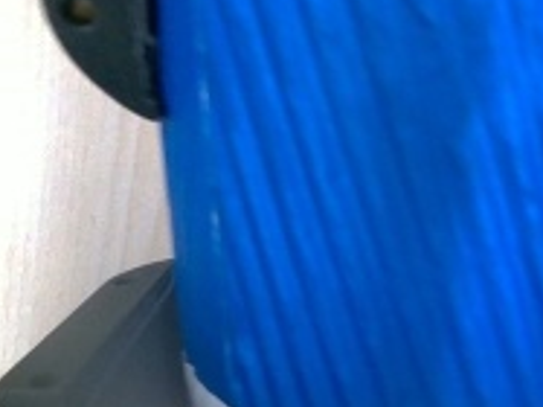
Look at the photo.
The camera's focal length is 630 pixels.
Give me the depth of the surface at [515, 149]. Use cm. approximately 5.1 cm
Give me the depth of the surface at [103, 361]. Use cm. approximately 7.0 cm
Give me the depth of the surface at [463, 152]. Use cm. approximately 5.1 cm
Give me the depth of the surface at [196, 306]. Use cm. approximately 6.9 cm
Give me the depth of the surface at [7, 88]. Use cm. approximately 18.3 cm
Give me the depth of the surface at [291, 161]. Use cm. approximately 5.6 cm
Does the surface at [30, 396] lie beyond 3.3 cm of the camera? Yes or no? yes
Please give distance of the surface at [291, 161] from the surface at [196, 306]. Use cm. approximately 2.2 cm
